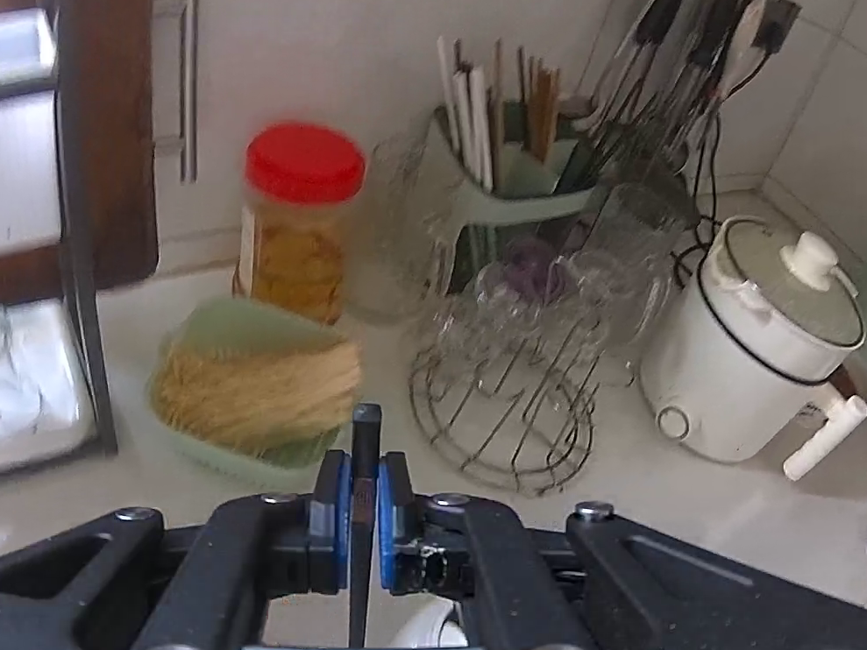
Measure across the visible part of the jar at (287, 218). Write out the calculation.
Actual size ≈ 7.9 cm
Opposite edges: (243, 211), (345, 228)
Size in the image = √((345 - 243)² + (228 - 211)²) = 103 px
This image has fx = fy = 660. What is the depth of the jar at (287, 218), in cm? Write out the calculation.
Depth = focal length · actual size / size in the image = 660 · 7.9 / 103 = 50.6 cm
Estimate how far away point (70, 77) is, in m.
0.251
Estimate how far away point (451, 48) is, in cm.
49.5
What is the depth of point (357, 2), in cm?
46.7
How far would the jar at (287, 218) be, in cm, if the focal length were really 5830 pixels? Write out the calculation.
Depth = focal length · actual size / size in the image = 5830 · 7.9 / 103 = 447.2 cm
